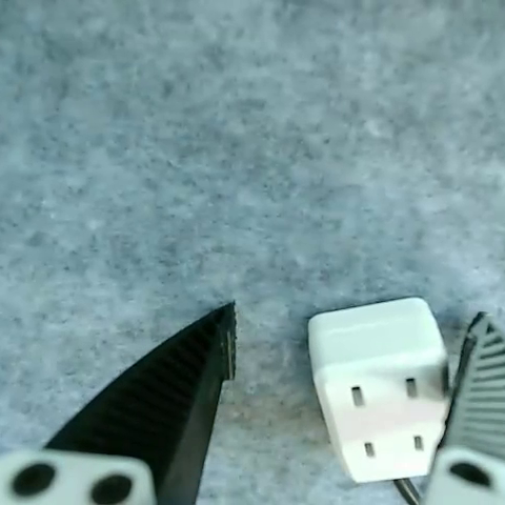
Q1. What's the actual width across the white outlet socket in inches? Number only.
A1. 1.1

